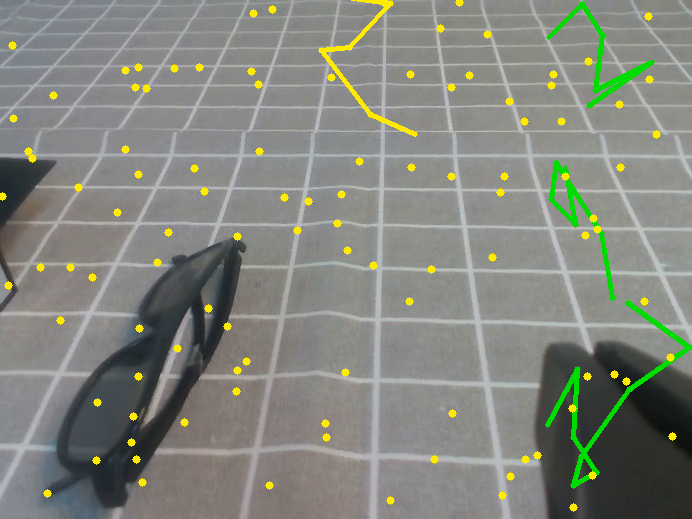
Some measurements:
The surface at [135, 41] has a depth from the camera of 61cm.
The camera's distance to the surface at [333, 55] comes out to 58cm.
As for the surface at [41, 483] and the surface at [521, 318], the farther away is the surface at [521, 318].
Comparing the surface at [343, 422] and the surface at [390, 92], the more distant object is the surface at [390, 92].
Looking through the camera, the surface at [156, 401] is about 29cm away.
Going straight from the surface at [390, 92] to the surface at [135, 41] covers 26cm.
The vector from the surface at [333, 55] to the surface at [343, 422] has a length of 39cm.
